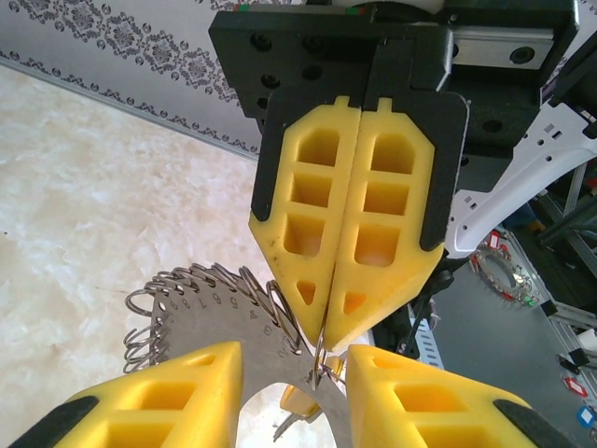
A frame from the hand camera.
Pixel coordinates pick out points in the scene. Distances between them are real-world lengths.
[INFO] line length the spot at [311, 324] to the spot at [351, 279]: 16 millimeters.
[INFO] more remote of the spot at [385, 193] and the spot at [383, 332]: The spot at [383, 332].
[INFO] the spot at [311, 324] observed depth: 95 millimeters.
